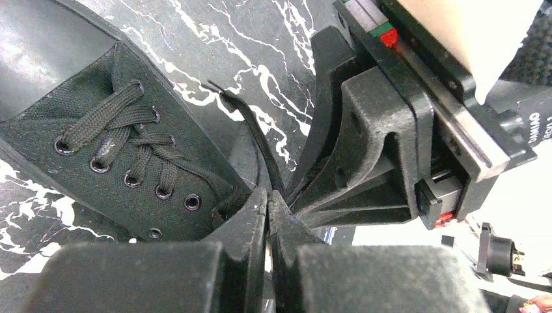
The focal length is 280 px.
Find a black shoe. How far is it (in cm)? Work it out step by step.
Location: (104, 138)
Opposite edges: (63, 193), (149, 60)
Span in pixels = sqrt((149 - 63)^2 + (193 - 60)^2) = 158 px
Actual span: about 8.2 cm
Distance = focal length * actual span / span in pixels = 280 * 8.2 / 158 = 14.5 cm
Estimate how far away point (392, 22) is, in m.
0.091
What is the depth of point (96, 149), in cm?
13.3
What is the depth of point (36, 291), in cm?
3.0
